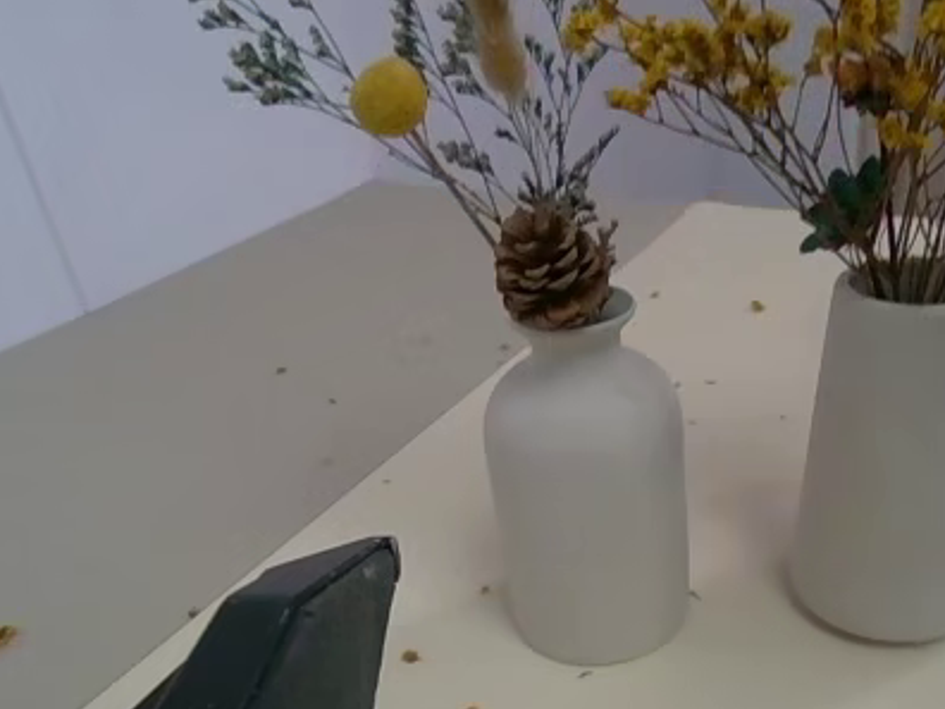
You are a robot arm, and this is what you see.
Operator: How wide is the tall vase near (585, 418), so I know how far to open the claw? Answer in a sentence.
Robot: It measures about 7.3 cm.
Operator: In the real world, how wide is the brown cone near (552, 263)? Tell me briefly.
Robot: About 3.7 cm, judging by the image.
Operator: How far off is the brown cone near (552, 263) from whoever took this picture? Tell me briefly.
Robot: Close to 30.3 cm.
